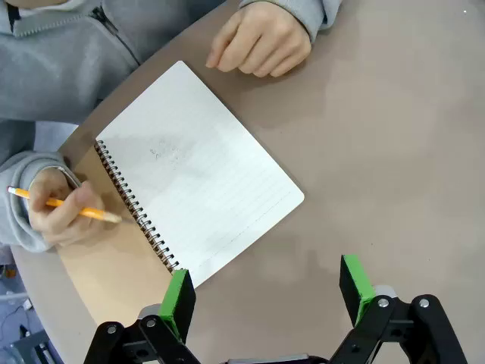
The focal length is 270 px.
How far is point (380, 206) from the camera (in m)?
0.225
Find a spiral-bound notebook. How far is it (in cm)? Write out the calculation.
Location: (202, 189)
Edges: (137, 222), (244, 127)
Apparent span = √((244 - 137)² + (222 - 127)²) = 143 px
Real span ≈ 14.6 cm
Depth = focal length × real span / apparent span = 270 × 14.6 / 143 = 27.6 cm
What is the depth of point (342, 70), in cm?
24.9
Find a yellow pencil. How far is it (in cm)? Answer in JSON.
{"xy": [92, 212], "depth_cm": 22.9}
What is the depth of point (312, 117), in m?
0.250
